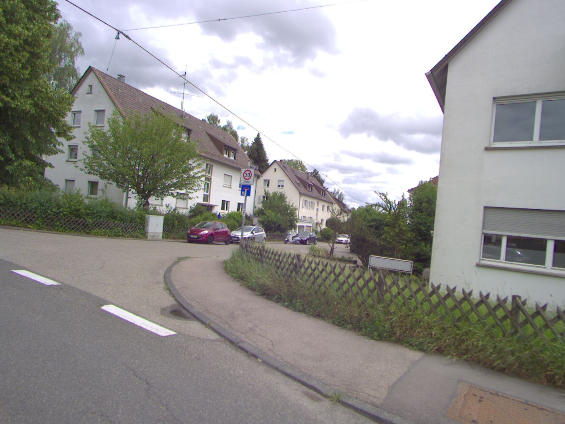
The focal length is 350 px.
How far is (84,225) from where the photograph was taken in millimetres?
18160

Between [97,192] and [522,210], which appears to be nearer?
[522,210]

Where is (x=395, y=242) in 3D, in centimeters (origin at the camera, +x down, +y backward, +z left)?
(158, -1865, -613)

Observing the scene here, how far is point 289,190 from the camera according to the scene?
193 ft

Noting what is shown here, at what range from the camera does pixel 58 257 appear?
8.90m

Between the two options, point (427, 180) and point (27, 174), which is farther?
point (427, 180)

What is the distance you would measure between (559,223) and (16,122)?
22.8 metres

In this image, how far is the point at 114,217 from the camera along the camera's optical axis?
19.2 m

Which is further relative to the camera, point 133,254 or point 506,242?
point 133,254

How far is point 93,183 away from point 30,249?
21378 mm

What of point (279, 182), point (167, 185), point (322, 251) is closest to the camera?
point (322, 251)

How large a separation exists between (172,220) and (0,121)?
10704 mm

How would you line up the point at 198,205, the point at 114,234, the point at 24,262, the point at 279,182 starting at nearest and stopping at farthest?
the point at 24,262 → the point at 114,234 → the point at 198,205 → the point at 279,182

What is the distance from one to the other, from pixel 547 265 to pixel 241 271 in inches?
304

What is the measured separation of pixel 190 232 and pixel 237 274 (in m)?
13.8

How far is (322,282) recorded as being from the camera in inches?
246

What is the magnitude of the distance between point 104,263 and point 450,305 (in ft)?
26.7

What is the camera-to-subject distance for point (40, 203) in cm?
1679

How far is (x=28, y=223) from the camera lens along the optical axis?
16.8 m

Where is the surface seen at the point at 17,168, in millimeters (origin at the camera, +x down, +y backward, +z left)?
(-2093, -18009, 13284)

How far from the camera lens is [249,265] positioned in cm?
831

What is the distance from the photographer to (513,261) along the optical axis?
29.5 feet

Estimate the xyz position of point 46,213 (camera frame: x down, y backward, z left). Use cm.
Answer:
(9, -1690, 1118)
